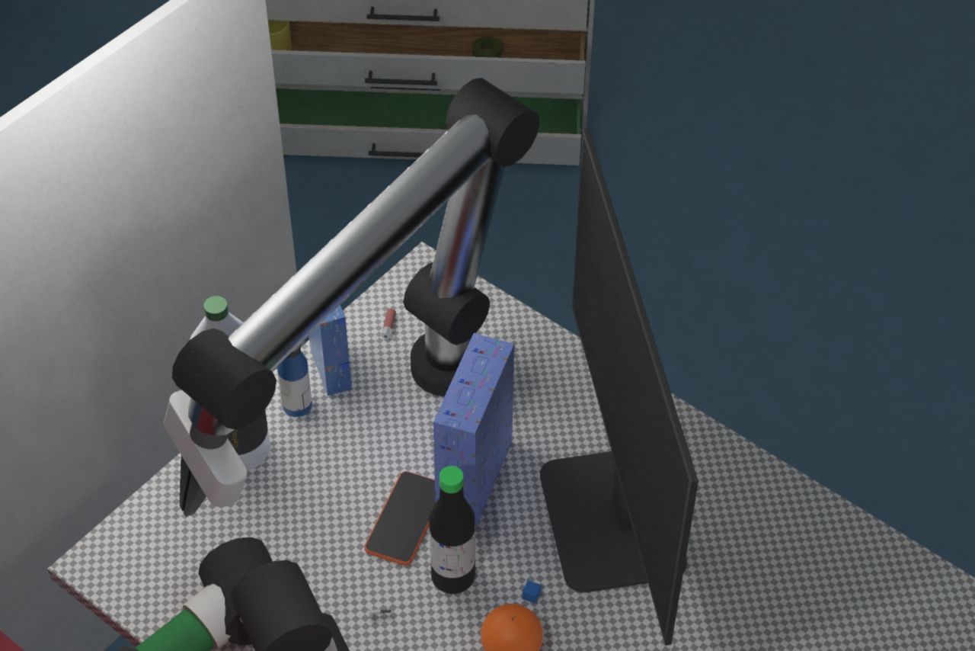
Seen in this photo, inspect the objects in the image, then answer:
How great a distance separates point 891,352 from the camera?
3754mm

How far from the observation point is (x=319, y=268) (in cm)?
215.4

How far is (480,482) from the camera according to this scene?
2389 millimetres

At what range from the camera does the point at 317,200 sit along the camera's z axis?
4.04 meters

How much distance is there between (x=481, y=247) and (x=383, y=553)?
440 mm

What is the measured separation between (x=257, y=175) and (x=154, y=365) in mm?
361

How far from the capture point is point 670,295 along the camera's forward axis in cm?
385.5

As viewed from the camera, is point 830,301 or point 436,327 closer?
point 436,327

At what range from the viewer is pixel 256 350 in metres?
2.09

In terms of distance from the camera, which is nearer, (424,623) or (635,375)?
(635,375)

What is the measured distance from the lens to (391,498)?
2.47 m

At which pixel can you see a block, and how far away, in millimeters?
[532,591], 2356 millimeters

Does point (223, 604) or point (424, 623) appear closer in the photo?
point (223, 604)

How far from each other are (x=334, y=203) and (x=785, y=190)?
1037 mm

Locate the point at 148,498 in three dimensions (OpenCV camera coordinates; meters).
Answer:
(-0.476, 0.243, 2.475)

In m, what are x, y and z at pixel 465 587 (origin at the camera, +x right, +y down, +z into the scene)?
(-0.030, 0.352, 2.374)

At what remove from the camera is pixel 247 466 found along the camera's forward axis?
2501 mm

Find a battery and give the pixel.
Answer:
(388,323)

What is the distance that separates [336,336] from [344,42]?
5.583ft
